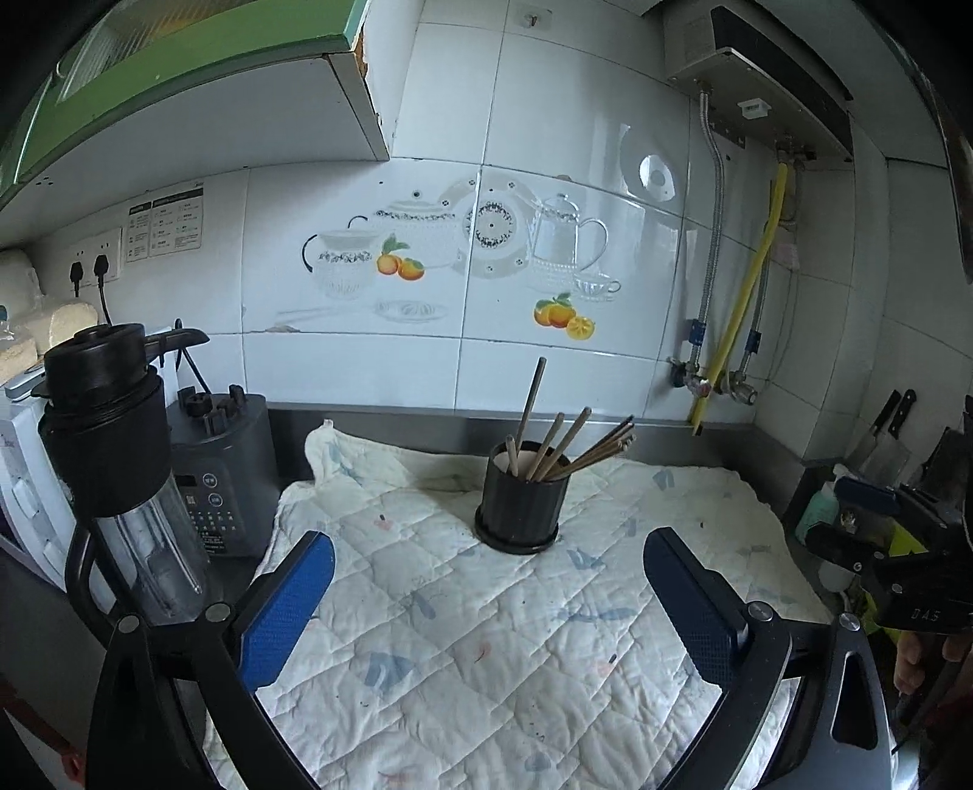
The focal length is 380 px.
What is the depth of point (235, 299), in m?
0.430
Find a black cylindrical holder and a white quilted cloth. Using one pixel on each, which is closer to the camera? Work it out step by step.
Black cylindrical holder: at (518, 514), depth ≈ 43.6 cm
White quilted cloth: at (447, 662), depth ≈ 29.8 cm
Compare the depths: 29.8 < 43.6
Answer: white quilted cloth
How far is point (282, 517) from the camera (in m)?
0.433
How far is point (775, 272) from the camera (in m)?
0.545
